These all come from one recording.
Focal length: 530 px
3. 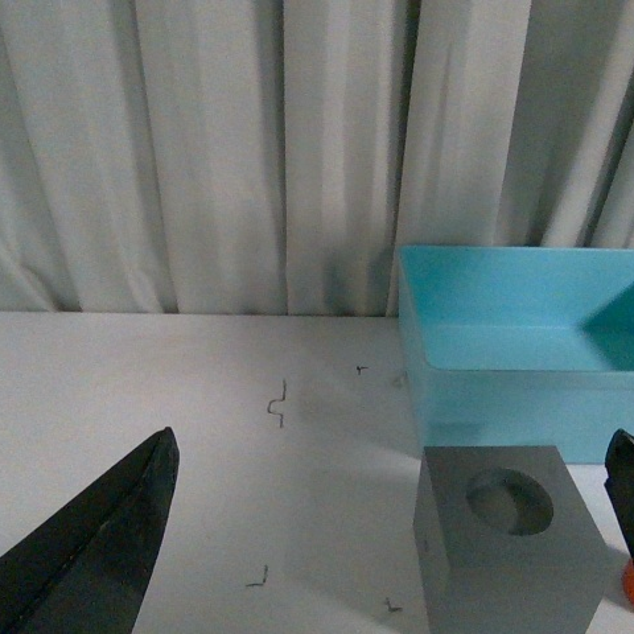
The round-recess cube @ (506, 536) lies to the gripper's right.
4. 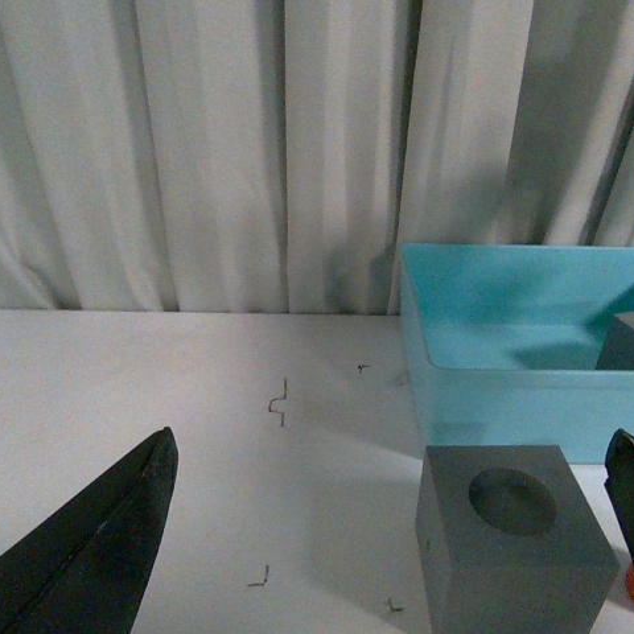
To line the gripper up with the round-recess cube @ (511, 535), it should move 9 cm right and 17 cm down.
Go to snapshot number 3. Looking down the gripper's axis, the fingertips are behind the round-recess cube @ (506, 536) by 11 cm.
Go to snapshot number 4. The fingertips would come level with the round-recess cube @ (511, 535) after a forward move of 11 cm.
